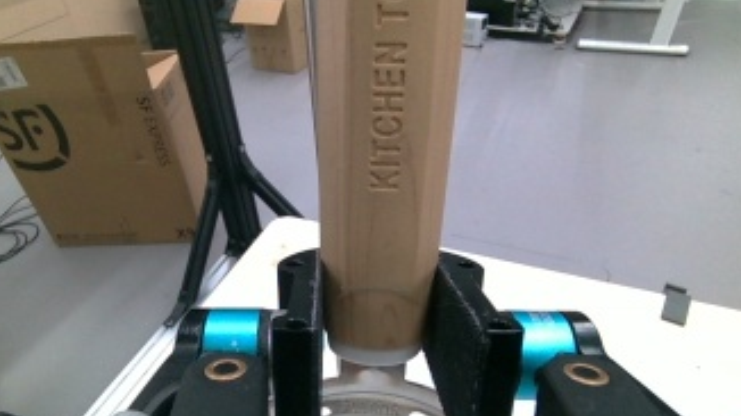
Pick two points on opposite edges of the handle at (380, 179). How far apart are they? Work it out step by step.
Physical size: about 2.4 cm
Endpoints: (319, 179), (446, 179)
Apparent size = 446 - 319 = 127 px
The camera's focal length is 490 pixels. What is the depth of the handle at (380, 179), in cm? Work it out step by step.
Depth = focal length * physical size / apparent size = 490 * 2.4 / 127 = 9.3 cm
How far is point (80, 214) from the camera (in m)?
1.653
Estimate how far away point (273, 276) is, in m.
0.570
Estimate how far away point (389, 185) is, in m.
0.089
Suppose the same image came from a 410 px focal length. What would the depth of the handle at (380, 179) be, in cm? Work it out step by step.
Depth = focal length * physical size / apparent size = 410 * 2.4 / 127 = 7.7 cm
